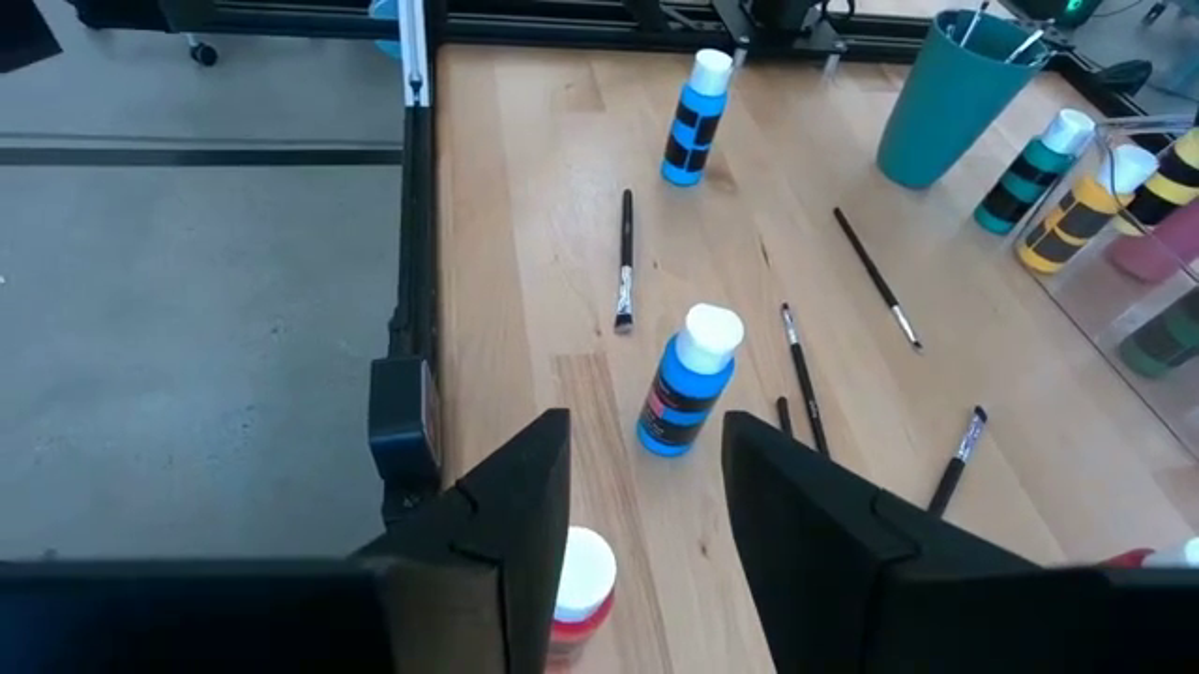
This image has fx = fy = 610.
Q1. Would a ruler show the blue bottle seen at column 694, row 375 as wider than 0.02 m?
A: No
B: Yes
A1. B

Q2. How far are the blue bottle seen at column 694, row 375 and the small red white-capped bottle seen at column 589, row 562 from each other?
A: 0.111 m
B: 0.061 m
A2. A

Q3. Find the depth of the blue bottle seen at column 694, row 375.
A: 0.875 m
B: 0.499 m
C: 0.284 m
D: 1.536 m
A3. C

